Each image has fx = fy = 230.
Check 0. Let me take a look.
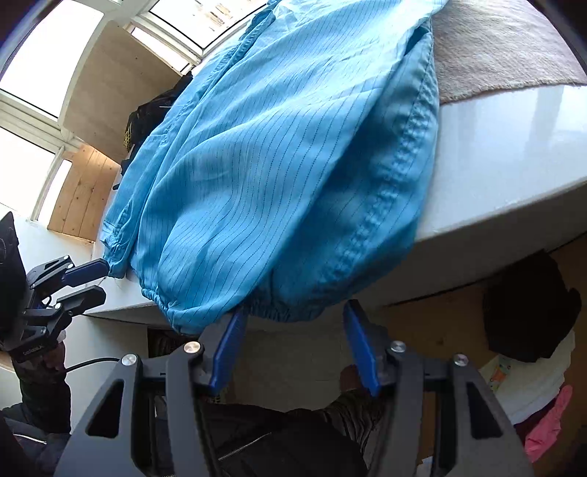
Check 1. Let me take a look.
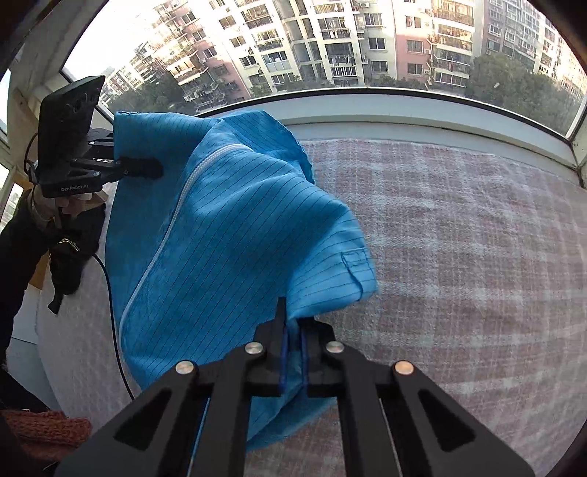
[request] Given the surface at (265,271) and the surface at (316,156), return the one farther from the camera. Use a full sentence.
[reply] Of the surface at (265,271) and the surface at (316,156), the camera is farther from the surface at (316,156).
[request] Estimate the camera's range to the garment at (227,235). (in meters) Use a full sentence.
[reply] The garment at (227,235) appears at a camera distance of 0.132 m.
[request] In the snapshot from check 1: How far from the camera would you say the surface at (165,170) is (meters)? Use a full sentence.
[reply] The picture puts the surface at (165,170) at a depth of 0.203 m.
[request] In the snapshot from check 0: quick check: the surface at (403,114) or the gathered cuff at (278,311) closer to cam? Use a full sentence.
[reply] Looking at the surface at (403,114) and the gathered cuff at (278,311), what sits nearer the lens is the surface at (403,114).
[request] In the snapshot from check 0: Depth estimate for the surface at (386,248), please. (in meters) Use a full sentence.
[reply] The range from the camera to the surface at (386,248) is 0.090 m.
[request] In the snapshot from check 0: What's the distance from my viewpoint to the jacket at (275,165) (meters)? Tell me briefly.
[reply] The jacket at (275,165) is at a depth of 0.106 m.
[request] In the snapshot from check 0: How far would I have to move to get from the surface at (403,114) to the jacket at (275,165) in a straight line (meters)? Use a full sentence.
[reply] distance from the surface at (403,114) to the jacket at (275,165) is roughly 0.070 m
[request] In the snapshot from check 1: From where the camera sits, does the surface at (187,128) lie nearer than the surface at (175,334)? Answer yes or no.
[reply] No
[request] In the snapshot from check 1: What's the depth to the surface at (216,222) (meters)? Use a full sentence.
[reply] In camera coordinates, the surface at (216,222) has a depth of 0.132 m.
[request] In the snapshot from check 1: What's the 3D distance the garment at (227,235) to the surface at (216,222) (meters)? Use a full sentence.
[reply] In the real scene, the garment at (227,235) and the surface at (216,222) are separated by 0.011 m, point to point.
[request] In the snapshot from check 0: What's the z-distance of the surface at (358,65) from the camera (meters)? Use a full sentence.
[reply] From the lens, the surface at (358,65) is about 0.102 m away.
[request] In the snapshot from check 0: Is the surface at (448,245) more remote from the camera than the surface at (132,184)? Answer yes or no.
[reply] No
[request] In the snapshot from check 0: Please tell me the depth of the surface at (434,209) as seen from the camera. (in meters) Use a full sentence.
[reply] The estimated depth of the surface at (434,209) from the camera is 0.085 m.
